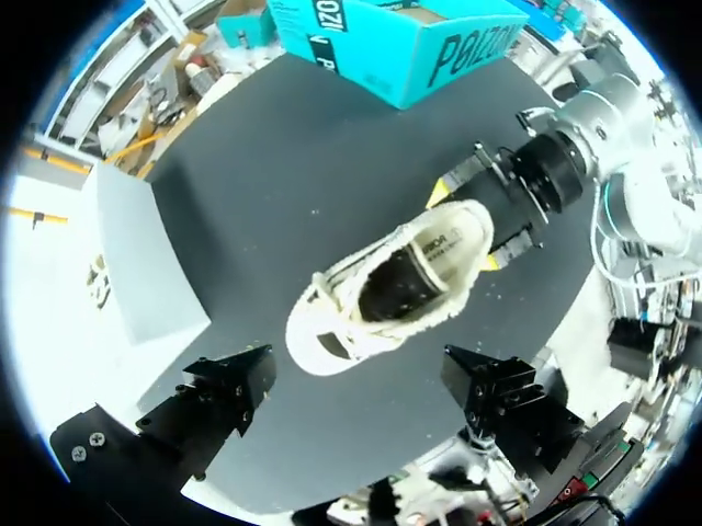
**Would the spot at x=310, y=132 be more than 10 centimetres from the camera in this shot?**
yep

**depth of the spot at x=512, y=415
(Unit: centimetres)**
4.9 centimetres

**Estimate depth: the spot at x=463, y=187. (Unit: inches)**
10.5 inches

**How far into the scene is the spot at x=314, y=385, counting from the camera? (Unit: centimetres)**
26.6 centimetres

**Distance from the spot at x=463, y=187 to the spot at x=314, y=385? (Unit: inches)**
12.6 inches

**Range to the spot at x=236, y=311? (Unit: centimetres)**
26.9 centimetres

